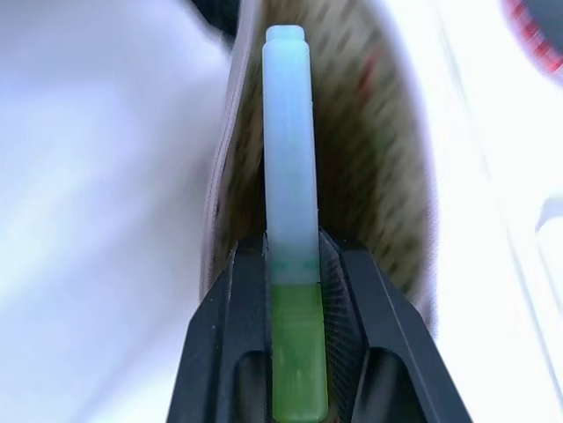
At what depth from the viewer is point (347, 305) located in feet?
0.213

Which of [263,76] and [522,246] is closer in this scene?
[263,76]

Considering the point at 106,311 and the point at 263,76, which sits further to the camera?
the point at 106,311

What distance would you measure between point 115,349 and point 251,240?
0.132m

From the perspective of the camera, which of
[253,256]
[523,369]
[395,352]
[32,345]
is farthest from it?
[523,369]

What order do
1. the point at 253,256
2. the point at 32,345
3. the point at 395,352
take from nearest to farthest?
the point at 395,352 → the point at 253,256 → the point at 32,345

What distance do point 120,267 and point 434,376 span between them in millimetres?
172

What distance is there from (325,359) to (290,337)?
0.034ft

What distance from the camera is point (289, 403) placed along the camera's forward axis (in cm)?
8.7

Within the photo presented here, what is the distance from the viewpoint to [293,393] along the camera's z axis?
0.286ft

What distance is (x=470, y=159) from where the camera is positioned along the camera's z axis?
0.292 meters

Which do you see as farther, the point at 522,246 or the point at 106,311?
the point at 522,246

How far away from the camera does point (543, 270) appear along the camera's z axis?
0.874 ft

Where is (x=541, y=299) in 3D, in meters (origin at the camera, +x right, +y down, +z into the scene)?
(0.197, 0.066, 0.257)

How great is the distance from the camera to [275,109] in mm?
93

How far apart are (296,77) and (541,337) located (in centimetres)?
26.8

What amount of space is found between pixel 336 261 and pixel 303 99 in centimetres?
4.6

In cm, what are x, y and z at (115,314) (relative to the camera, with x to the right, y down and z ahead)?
(-8.4, 5.4, 18.0)

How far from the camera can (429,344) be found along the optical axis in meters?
0.060

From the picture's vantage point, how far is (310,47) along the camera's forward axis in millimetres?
119

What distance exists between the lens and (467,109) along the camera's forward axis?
312mm

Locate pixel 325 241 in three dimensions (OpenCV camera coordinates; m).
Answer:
(0.012, 0.008, 0.088)

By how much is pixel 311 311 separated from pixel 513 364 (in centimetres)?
22.2
